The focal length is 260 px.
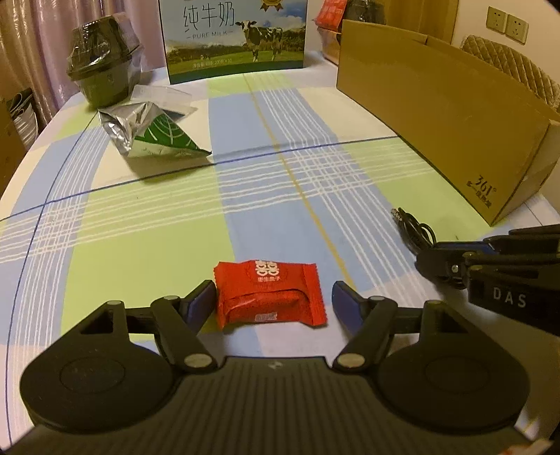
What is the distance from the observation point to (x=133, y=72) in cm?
39.2

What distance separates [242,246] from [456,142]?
0.785ft

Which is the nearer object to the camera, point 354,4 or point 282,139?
point 282,139

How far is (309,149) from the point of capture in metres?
0.276

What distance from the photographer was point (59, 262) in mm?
172

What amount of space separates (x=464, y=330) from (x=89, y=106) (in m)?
0.612

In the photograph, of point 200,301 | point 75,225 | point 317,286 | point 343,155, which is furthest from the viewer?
point 343,155

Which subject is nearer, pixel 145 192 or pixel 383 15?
pixel 145 192

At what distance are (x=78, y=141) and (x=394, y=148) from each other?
44.7cm

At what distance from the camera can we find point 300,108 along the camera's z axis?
341mm

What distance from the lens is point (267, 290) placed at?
0.140 metres

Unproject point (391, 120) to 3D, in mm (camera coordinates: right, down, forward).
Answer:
(155, -137, 306)

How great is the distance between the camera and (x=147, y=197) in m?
0.225

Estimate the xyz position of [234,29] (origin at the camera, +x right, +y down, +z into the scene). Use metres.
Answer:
(-0.074, -0.349, 0.375)

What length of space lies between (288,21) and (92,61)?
0.358 m

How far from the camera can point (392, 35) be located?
0.771 feet

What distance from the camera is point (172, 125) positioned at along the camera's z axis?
24.6cm

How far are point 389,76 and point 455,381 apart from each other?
1.116ft

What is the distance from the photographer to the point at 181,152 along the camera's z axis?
0.794 feet

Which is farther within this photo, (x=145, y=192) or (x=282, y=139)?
(x=282, y=139)

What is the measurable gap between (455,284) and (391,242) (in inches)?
2.48

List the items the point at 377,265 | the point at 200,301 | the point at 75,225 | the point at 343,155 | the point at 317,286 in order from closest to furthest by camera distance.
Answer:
the point at 200,301, the point at 317,286, the point at 377,265, the point at 75,225, the point at 343,155

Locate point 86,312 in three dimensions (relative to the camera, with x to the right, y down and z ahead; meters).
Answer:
(-0.138, 0.065, 0.147)
